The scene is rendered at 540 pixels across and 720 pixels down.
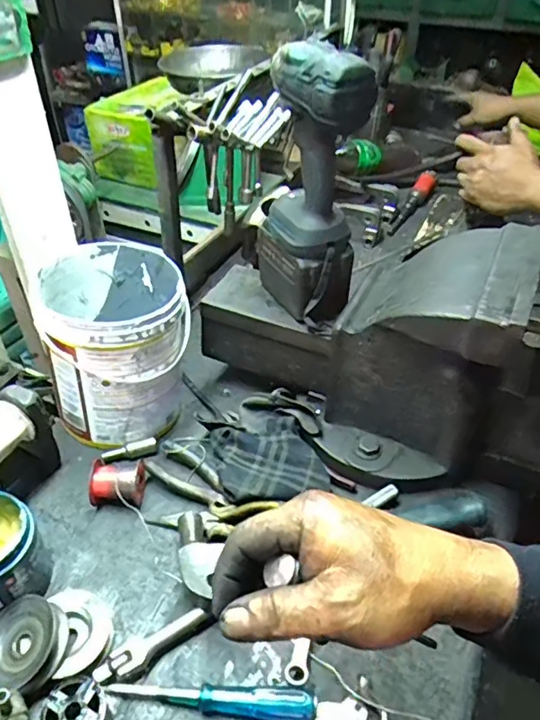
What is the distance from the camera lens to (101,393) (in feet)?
2.151

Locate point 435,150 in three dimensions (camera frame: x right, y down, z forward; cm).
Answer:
(47.7, -60.2, 159.5)

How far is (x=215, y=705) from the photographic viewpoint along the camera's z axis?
1.634 ft

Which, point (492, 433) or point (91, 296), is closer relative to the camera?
point (492, 433)

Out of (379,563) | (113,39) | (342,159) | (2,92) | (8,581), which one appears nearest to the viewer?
(379,563)

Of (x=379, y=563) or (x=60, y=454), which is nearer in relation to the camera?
(x=379, y=563)

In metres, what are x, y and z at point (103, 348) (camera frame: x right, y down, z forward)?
(-0.183, -0.013, 0.610)

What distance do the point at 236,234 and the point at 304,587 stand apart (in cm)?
80.3

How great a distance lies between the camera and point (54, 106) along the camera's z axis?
1780 millimetres

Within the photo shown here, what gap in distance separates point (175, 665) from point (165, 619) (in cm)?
4.8

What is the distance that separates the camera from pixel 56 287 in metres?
0.704

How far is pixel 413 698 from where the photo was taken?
51.5cm

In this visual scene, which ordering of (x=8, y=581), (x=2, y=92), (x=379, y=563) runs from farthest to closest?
(x=2, y=92) → (x=8, y=581) → (x=379, y=563)

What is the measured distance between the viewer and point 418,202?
1225 mm

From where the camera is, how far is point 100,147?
141.4cm

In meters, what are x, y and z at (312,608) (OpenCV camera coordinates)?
(0.021, 0.123, 0.275)

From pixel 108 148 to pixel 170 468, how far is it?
101.0 centimetres

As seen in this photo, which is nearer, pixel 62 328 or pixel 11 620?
pixel 11 620

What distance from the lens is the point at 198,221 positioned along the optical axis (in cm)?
132.6

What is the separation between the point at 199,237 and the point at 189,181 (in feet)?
0.433

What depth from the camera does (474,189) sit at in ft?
2.875

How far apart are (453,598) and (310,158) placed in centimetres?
45.4

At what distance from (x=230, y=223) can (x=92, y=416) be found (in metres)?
0.351
